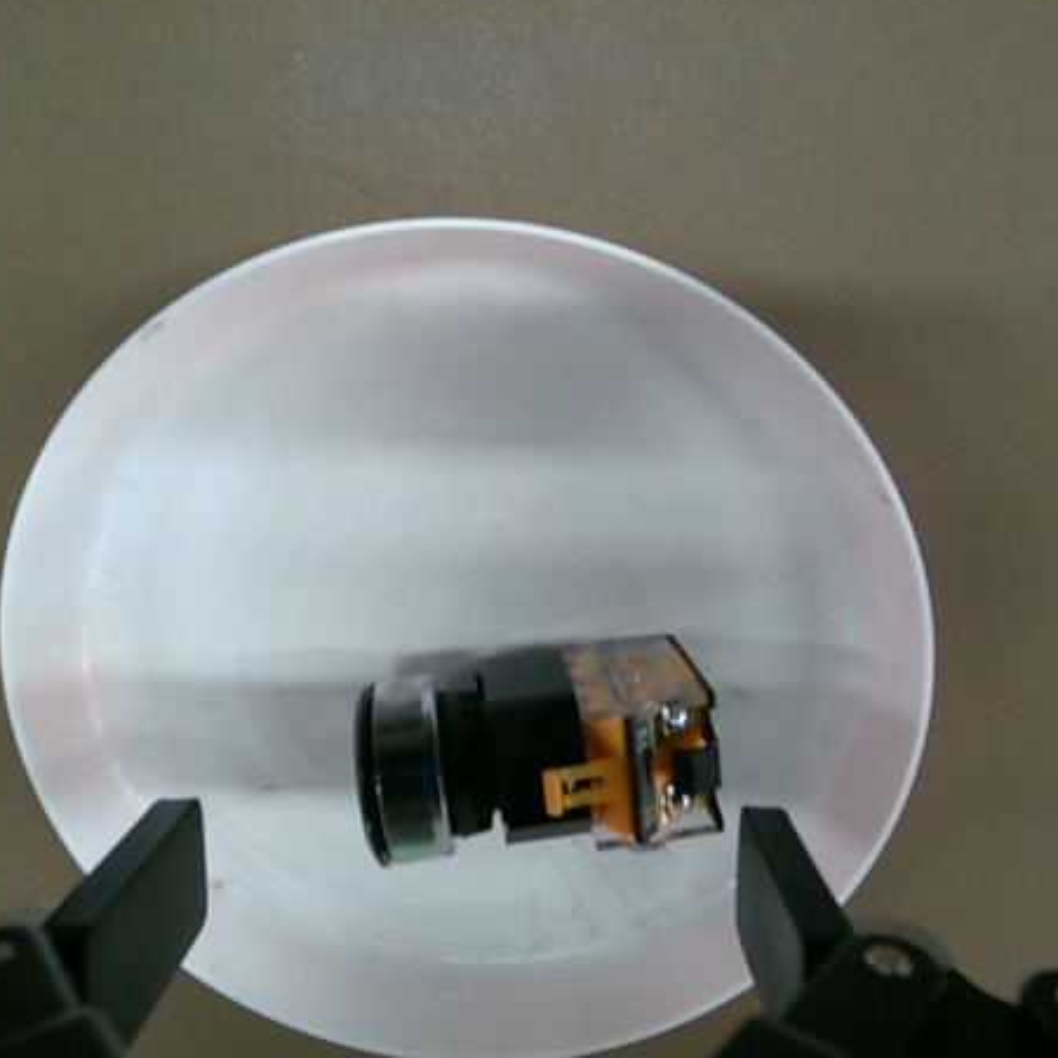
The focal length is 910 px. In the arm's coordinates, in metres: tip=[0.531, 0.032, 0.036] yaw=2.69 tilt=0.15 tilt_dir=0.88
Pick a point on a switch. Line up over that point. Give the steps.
Switch: at (534, 772)
Where the gripper would land: (481, 811)
Offset right in the image ≈ 0.010 m
Offset up in the image ≈ 0.009 m
Image right, in the arm's axes = (cos(yaw), sin(yaw)) = (cos(2.69), sin(2.69)) = (-0.900, 0.436)
Image up, in the arm's axes = (-sin(yaw), cos(yaw)) = (-0.436, -0.900)
Move = offset right · image right + offset up · image up = 0.010 · (-0.900, 0.436) + 0.009 · (-0.436, -0.900) = (-0.013, -0.004) m
Target = tip + move = (0.531, 0.032) + (-0.013, -0.004) = (0.518, 0.028) m
Length of the move = √((-0.013)² + (-0.004)²) = 0.014 m
Lined up already (within 0.02 m)? 0.014 < 0.02, so yes
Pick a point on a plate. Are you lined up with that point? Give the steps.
Plate: at (461, 447)
Where the gripper would land: (481, 811)
Offset right in the image ≈ -0.005 m
Offset up in the image ≈ 0.062 m
Image right, in the arm's axes = (cos(yaw), sin(yaw)) = (cos(2.69), sin(2.69)) = (-0.900, 0.436)
Image up, in the arm's axes = (-sin(yaw), cos(yaw)) = (-0.436, -0.900)
Move = offset right · image right + offset up · image up = -0.005 · (-0.900, 0.436) + 0.062 · (-0.436, -0.900) = (-0.023, -0.058) m
Target = tip + move = (0.531, 0.032) + (-0.023, -0.058) = (0.508, -0.026) m
Length of the move = √((-0.023)² + (-0.058)²) = 0.062 m
Lined up (within 0.02 m)? 0.062 ≥ 0.02, so no
